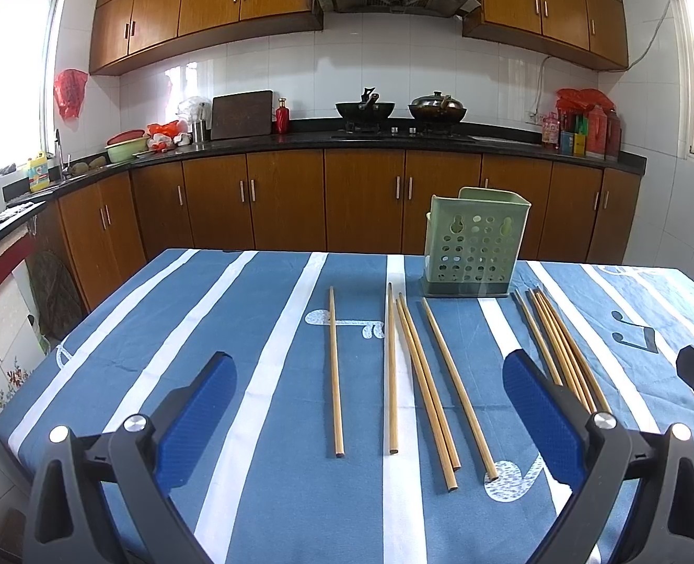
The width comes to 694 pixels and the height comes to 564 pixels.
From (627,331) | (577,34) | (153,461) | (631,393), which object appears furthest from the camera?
(577,34)

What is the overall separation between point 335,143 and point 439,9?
1.161 meters

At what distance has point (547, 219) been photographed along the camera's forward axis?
1.505 metres

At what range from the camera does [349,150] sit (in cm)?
141.7

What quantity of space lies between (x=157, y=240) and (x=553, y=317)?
1968 mm

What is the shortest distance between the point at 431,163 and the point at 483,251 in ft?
3.812

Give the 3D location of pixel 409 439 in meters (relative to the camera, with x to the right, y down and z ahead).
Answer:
(0.051, 0.135, 0.247)

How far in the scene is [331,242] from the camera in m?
1.647

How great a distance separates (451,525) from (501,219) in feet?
1.166

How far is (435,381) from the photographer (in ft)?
1.003

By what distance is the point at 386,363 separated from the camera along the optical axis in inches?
13.10

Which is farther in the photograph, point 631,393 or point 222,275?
point 222,275

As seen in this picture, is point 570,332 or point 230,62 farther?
point 230,62

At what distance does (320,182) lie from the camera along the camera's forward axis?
1.496 meters

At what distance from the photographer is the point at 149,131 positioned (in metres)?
1.775

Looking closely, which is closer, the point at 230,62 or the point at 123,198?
the point at 123,198

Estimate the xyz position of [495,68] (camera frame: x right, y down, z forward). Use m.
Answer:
(0.952, -1.401, 1.605)

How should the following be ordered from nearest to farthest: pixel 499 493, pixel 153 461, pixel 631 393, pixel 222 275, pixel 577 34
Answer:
pixel 153 461 → pixel 499 493 → pixel 631 393 → pixel 222 275 → pixel 577 34

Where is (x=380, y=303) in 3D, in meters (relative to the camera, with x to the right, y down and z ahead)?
(0.046, 0.030, 0.437)

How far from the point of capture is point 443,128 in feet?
5.147

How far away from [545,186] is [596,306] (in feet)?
4.351

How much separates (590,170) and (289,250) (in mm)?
1751

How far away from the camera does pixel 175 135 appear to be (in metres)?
1.828
